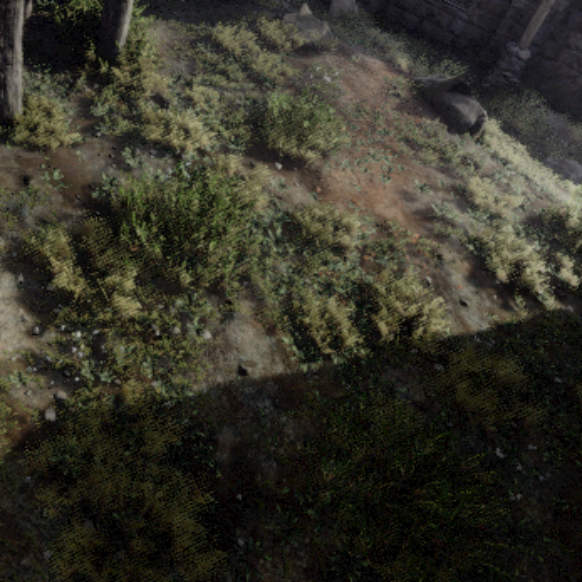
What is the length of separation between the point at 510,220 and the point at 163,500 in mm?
6739

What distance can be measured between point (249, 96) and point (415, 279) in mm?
4162

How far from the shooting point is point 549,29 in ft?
49.4

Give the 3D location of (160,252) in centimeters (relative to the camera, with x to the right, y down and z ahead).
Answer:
(-138, -42, 549)

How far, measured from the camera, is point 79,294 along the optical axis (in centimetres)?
509

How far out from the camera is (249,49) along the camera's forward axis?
9.85 metres

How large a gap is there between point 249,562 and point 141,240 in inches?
121

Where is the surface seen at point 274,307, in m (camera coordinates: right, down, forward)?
(-0.22, 0.15, 6.16)

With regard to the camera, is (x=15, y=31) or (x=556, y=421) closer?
(x=15, y=31)

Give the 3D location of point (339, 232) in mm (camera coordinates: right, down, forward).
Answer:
(624, -840, 7409)

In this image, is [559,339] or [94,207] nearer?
[94,207]

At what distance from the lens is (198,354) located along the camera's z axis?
5413mm

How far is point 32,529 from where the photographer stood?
3.94 meters

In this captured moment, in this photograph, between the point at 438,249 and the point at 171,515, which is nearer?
the point at 171,515

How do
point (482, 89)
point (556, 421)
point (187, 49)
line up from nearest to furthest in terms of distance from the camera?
point (556, 421) < point (187, 49) < point (482, 89)

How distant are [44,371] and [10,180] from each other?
246cm

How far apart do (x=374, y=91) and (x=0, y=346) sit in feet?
27.5

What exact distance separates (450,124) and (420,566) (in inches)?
312

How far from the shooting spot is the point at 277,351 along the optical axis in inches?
228

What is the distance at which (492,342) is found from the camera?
6957mm

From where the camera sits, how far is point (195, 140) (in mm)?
7251

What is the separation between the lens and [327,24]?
39.4ft

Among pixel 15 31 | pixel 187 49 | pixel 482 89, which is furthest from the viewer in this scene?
pixel 482 89
